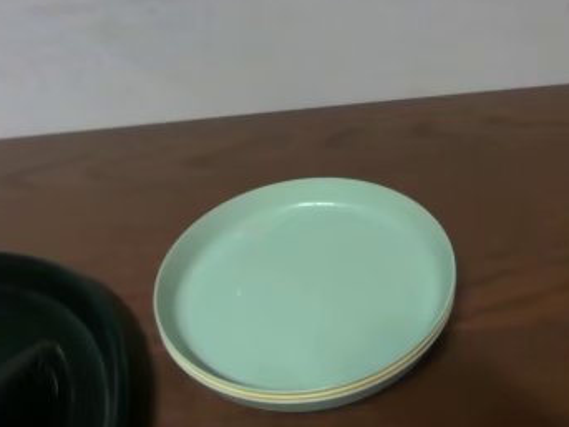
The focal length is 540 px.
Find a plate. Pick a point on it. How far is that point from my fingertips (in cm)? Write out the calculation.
Where the fingertips would meet: at (319, 378), depth ≈ 9.5 cm
Plate: at (304, 283), depth ≈ 34.5 cm
Forward = object depth - fingertip depth = 34.5 - 9.5 = 25.0 cm
Right of the fingertips ≈ -1.0 cm
Down from the fingertips ≈ 3.1 cm
Total distance = sqrt(forward^2 + right^2 + down^2) = sqrt(25.0^2 + (-1.0)^2 + 3.1^2) = 25.2 cm
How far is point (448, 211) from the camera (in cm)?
41.2
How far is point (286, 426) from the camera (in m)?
0.271
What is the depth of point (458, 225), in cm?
39.6
